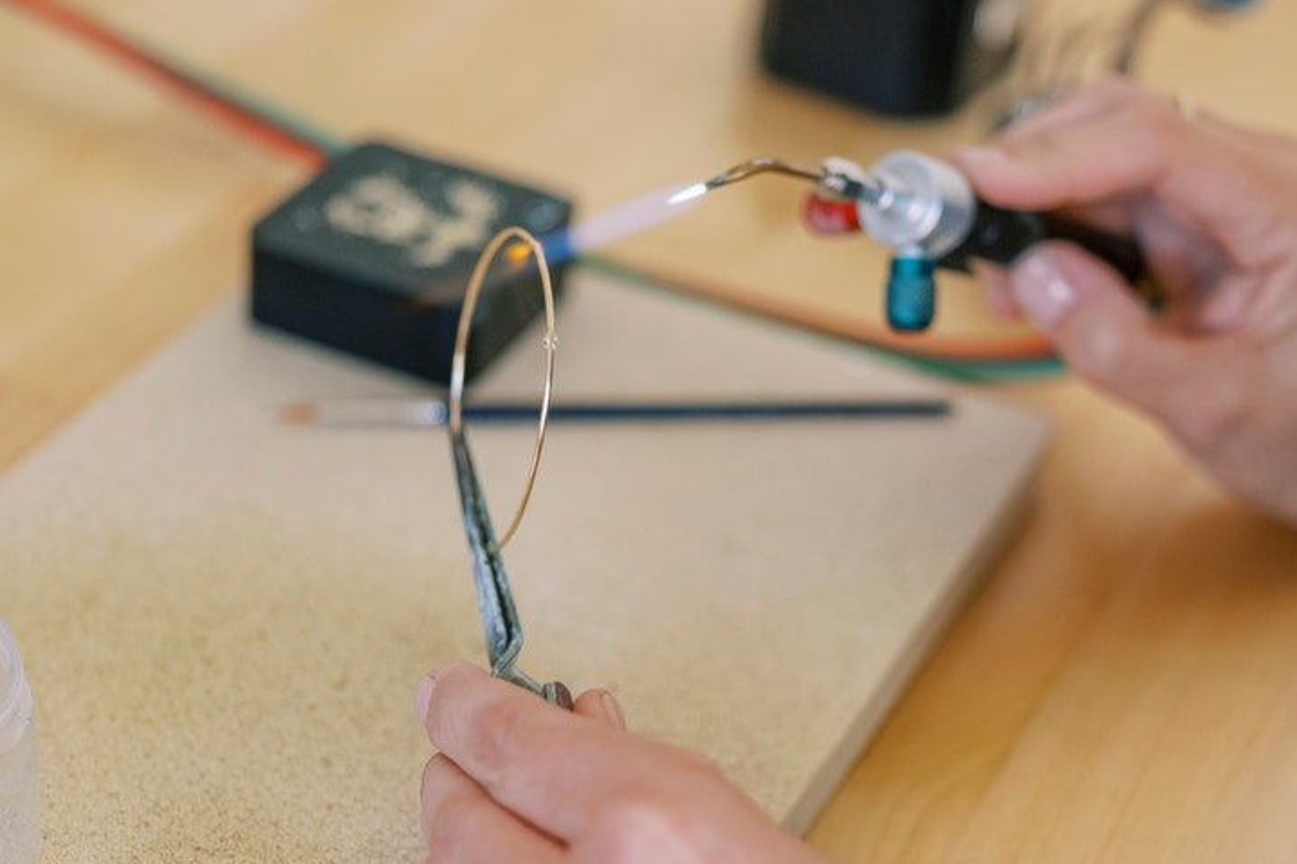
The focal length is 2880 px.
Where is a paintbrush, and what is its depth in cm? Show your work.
Location: (594, 413)
Opposite edges: (280, 413), (946, 408)
Size in the image = √((946 - 280)² + (413 - 408)²) = 666 px
Physical size ≈ 17.6 cm
Distance = focal length · physical size / size in the image = 2880 · 17.6 / 666 = 76.1 cm
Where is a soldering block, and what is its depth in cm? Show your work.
Location: (399, 260)
Opposite edges: (255, 264), (561, 267)
Size in the image = √((561 - 255)² + (267 - 264)²) = 306 px
Physical size ≈ 8.1 cm
Distance = focal length · physical size / size in the image = 2880 · 8.1 / 306 = 76.2 cm
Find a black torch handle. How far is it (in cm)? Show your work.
Location: (1039, 228)
Opposite edges: (965, 235), (1142, 251)
Size in the image = √((1142 - 965)² + (251 - 235)²) = 178 px
Physical size ≈ 4.6 cm
Distance = focal length · physical size / size in the image = 2880 · 4.6 / 178 = 74.4 cm
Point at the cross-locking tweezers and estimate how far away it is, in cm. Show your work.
Location: (495, 579)
Opposite edges: (448, 432), (527, 688)
Size in the image = √((527 - 448)² + (688 - 432)²) = 268 px
Physical size ≈ 6.1 cm
Distance = focal length · physical size / size in the image = 2880 · 6.1 / 268 = 65.6 cm
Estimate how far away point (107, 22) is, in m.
0.908
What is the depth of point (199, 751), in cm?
64.9
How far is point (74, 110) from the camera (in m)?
0.867
